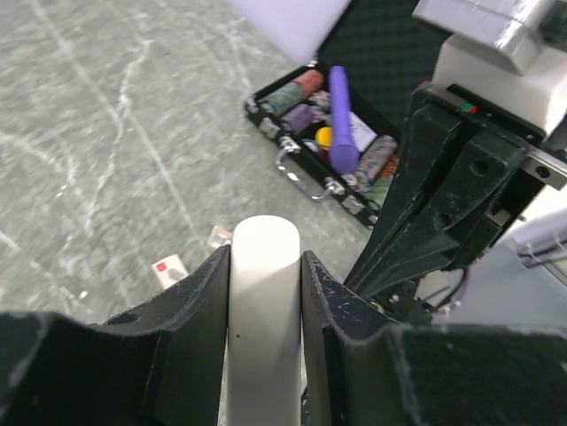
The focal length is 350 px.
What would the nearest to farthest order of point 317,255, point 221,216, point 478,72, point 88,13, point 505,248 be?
point 478,72 < point 221,216 < point 317,255 < point 88,13 < point 505,248

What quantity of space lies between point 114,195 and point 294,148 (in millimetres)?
269

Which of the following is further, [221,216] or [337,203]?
[337,203]

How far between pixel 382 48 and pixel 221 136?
13.27 inches

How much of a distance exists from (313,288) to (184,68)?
56.8 centimetres

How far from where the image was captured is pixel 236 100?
58.9 centimetres

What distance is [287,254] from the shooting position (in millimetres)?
132

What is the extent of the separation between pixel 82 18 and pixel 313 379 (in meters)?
0.642

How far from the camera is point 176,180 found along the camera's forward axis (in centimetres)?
46.5

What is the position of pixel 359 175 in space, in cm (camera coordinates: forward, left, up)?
(57.3, -12.7, 6.6)

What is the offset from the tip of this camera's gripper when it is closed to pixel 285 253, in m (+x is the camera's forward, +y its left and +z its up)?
(-0.017, -0.007, 0.003)

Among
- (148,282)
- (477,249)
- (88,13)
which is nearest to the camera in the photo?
(477,249)

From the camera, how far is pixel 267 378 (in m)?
0.125

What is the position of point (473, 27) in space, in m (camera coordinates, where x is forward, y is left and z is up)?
(0.119, -0.067, 0.065)

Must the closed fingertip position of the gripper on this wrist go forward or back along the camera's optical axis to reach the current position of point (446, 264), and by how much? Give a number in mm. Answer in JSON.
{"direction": "forward", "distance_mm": 71}

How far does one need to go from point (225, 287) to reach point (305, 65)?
2.070 ft

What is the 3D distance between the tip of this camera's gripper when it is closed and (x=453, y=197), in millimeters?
95

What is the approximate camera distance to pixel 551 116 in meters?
0.146

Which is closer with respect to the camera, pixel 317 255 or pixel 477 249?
pixel 477 249

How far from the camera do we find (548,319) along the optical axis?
26.50 inches

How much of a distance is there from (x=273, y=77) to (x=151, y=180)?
34.6cm

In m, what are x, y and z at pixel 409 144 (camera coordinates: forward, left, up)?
(0.176, -0.065, 0.036)

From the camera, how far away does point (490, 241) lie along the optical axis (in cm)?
19.4

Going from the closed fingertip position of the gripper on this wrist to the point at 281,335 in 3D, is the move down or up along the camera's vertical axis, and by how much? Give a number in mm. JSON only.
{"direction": "down", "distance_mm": 26}

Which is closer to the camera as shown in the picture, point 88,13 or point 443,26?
point 443,26

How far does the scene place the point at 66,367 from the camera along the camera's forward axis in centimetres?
4.0

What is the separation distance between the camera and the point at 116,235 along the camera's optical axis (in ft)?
1.298
